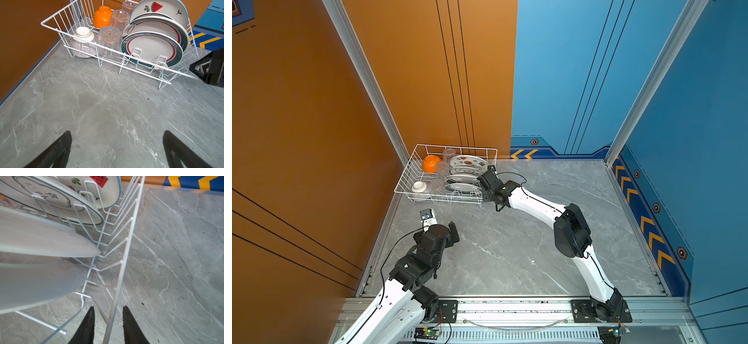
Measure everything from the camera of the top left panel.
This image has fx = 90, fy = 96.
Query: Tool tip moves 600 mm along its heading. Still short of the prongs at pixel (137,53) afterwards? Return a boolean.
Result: false
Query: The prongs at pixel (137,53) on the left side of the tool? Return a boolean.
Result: false
